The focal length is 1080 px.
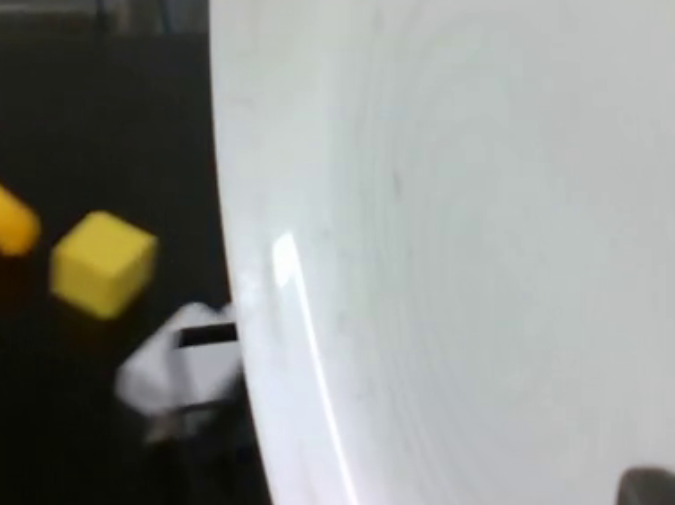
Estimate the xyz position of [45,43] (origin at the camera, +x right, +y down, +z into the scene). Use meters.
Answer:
(-0.179, -0.128, 0.667)

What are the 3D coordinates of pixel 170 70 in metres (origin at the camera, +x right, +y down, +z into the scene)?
(-0.103, -0.112, 0.670)

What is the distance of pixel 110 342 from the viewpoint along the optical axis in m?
0.534

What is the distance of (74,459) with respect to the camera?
1.608 feet

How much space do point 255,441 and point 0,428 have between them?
0.116m

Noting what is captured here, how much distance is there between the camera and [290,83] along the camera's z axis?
219 mm

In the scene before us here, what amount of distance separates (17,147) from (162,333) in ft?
0.511

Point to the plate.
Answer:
(557,165)

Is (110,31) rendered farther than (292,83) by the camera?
Yes

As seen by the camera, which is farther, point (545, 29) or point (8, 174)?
point (8, 174)

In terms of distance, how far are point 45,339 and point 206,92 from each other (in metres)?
0.204

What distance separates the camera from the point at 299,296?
8.85 inches

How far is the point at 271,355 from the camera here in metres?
0.224

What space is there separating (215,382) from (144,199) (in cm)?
12.7

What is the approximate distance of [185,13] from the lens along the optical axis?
30.38 inches

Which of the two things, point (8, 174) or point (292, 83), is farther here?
point (8, 174)

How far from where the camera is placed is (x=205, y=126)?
0.643m

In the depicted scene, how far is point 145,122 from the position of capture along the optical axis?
2.088ft
